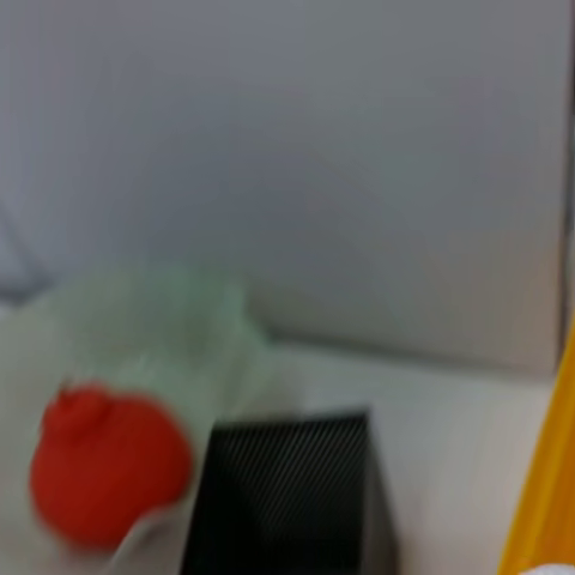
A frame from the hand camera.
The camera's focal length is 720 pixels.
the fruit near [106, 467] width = 82 mm
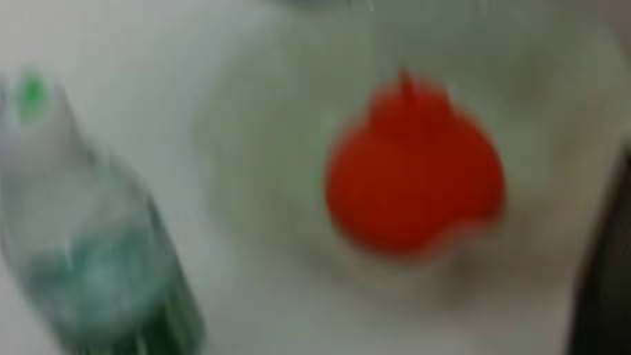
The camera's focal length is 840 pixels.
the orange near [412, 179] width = 81 mm
